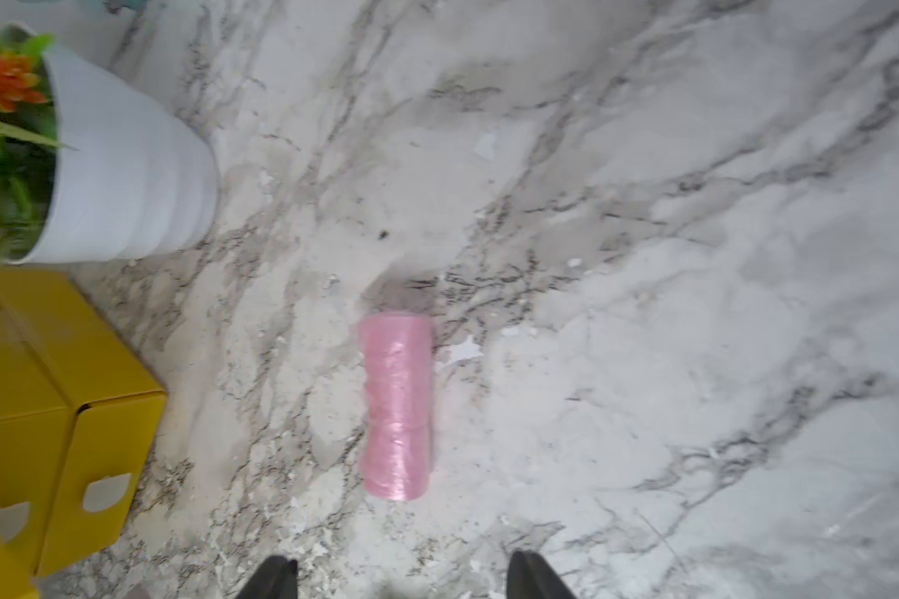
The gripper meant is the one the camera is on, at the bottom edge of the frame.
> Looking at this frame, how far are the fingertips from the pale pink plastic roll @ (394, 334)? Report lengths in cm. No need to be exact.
15cm
